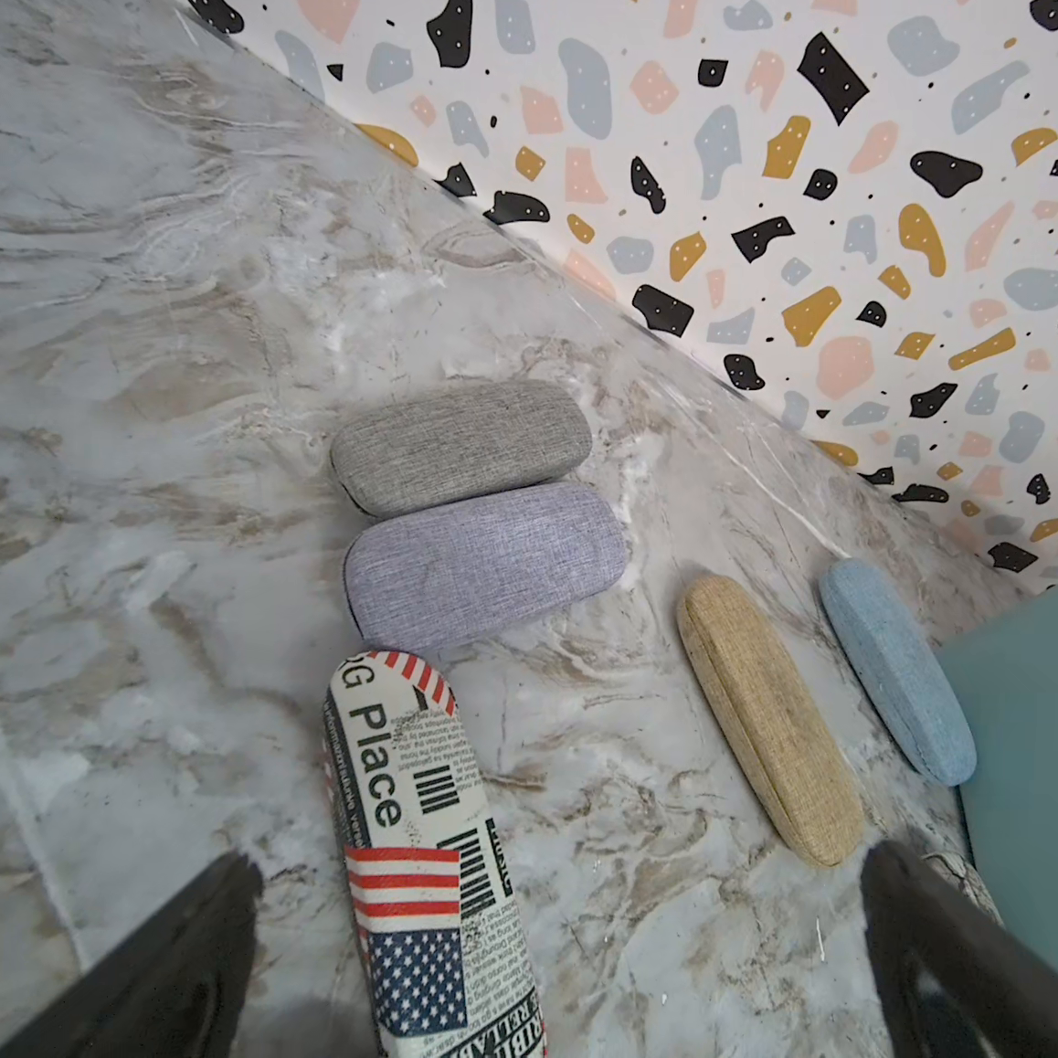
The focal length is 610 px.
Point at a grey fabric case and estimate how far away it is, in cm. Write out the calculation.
Position in the image: (459, 445)
Opposite edges: (446, 386), (472, 498)
Span in pixels = sqrt((472 - 446)^2 + (498 - 386)^2) = 115 px
True span: about 6.3 cm
Depth = focal length * true span / span in pixels = 610 * 6.3 / 115 = 33.4 cm
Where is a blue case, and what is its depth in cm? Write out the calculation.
Position in the image: (897, 668)
Opposite edges: (865, 690), (934, 654)
Span in pixels = sqrt((934 - 865)^2 + (690 - 654)^2) = 78 px
True span: about 5.5 cm
Depth = focal length * true span / span in pixels = 610 * 5.5 / 78 = 43.0 cm
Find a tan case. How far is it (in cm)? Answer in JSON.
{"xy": [767, 711], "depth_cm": 34.1}
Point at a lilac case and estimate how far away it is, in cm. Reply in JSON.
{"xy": [481, 570], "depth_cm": 29.2}
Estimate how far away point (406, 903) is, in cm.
20.8
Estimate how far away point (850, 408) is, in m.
0.60
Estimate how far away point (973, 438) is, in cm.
60.3
